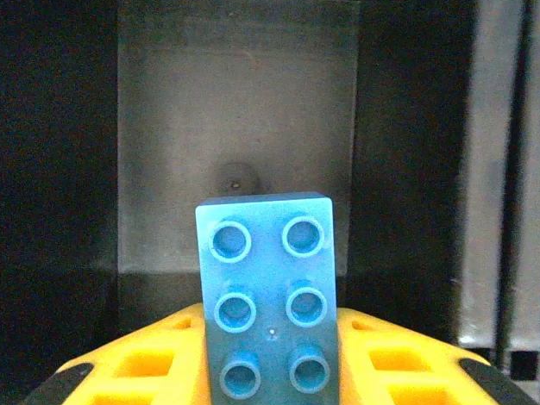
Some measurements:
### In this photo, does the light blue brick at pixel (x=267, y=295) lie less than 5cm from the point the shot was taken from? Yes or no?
No

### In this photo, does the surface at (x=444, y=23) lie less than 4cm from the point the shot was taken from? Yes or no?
No

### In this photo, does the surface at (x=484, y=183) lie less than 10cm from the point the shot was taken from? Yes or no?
Yes

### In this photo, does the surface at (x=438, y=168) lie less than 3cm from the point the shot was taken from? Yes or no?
No

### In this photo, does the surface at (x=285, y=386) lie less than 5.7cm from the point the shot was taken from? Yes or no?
No

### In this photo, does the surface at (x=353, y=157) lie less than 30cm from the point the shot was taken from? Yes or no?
Yes

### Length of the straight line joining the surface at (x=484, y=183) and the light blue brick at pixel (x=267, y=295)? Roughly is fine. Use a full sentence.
The distance from the surface at (x=484, y=183) to the light blue brick at pixel (x=267, y=295) is 5cm.

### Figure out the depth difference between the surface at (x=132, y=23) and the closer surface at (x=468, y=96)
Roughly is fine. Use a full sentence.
From the viewpoint, the surface at (x=132, y=23) is farther than the surface at (x=468, y=96) by approximately 6cm.

